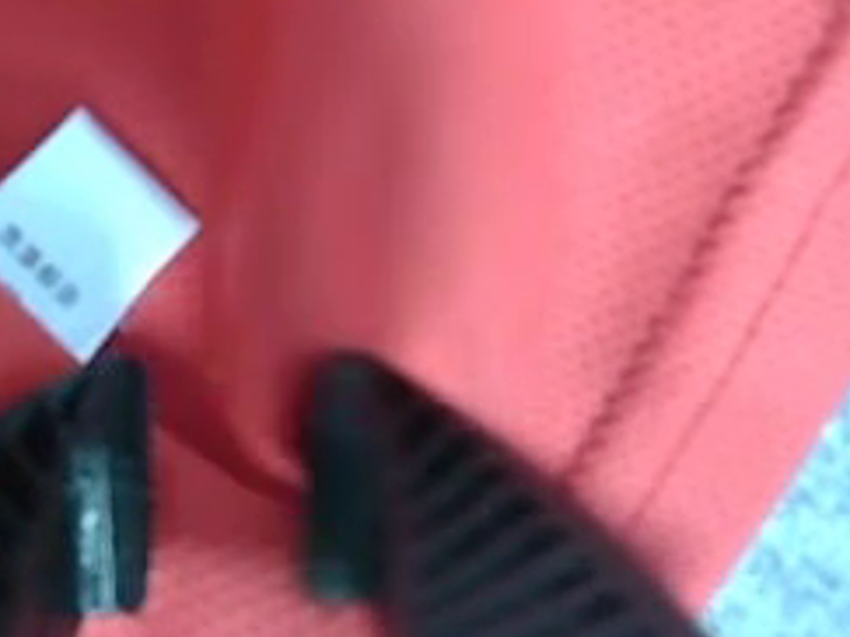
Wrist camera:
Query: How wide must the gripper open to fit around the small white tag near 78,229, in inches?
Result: 0.6 inches
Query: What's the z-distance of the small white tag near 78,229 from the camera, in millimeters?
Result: 128 millimeters
